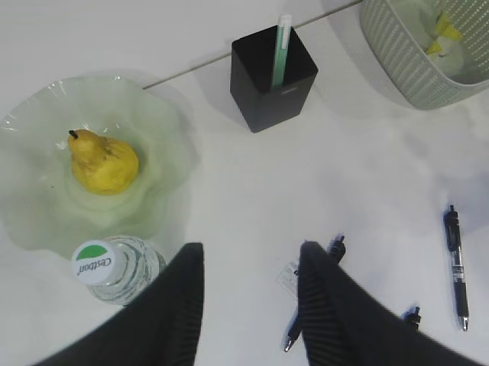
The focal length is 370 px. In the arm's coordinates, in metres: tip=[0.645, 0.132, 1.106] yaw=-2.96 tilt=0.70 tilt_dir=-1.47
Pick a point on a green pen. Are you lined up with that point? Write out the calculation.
Green pen: pixel (286, 19)
Where the gripper would land if lowered vertically: (227, 291)
Error right in the picture ≈ 0.055 m
Error up in the picture ≈ 0.287 m
Picture right, in the arm's axes = (cos(yaw), sin(yaw)) = (cos(-2.96), sin(-2.96)) = (-0.984, -0.181)
Picture up, in the arm's axes = (-sin(yaw), cos(yaw)) = (0.181, -0.984)
Move = error right · picture right + error up · picture up = 0.055 · (-0.984, -0.181) + 0.287 · (0.181, -0.984) = (-0.002, -0.292) m
Goal = tip + move = (0.645, 0.132) + (-0.002, -0.292) = (0.643, -0.160) m
Length of the move = √((-0.002)² + (-0.292)²) = 0.292 m
Lined up (within 0.02 m)? 0.292 ≥ 0.02, so no
